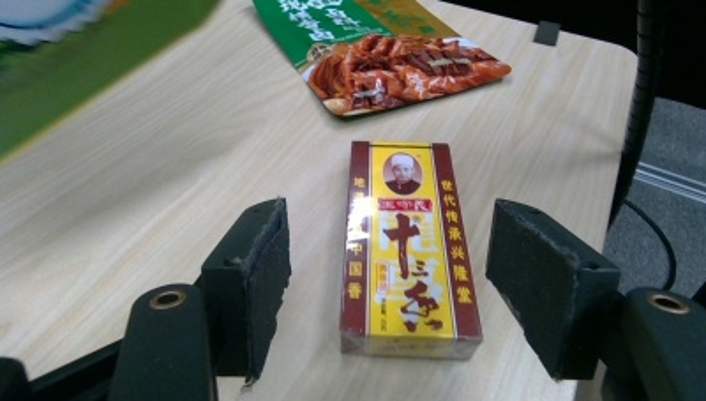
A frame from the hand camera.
What's the z-distance of the yellow-and-maroon box @ 408,248 from the camera? Tell me briefly.

About 18.0 centimetres.

Estimate the camera's range to the point at 265,294. Tell me briefly.

8.2 centimetres or so.

Compare the depth of the point at 641,189 and the point at 493,324; which is closer to the camera? Answer in a sentence.

It looks like the point at 493,324 is nearer.

From the camera's point of view, how much farther is the point at 209,64 than the point at 454,262? Answer in a sentence.

The point at 209,64 is farther by 15.5 centimetres.

Which object has the greater depth, the point at 521,359 or the point at 572,308? Tell me briefly.

The point at 521,359.

Next, the distance between the yellow-and-maroon box @ 408,248 and the point at 265,294. Answer in a sentence.

It comes to 10.8 centimetres.

Estimate the true distance between the point at 493,324 and the point at 209,64. Answer in a sentence.

I'd say 29.9 centimetres.

what's the real distance the point at 572,308 to the point at 521,359
Answer in a sentence.

The distance is about 11.8 centimetres.

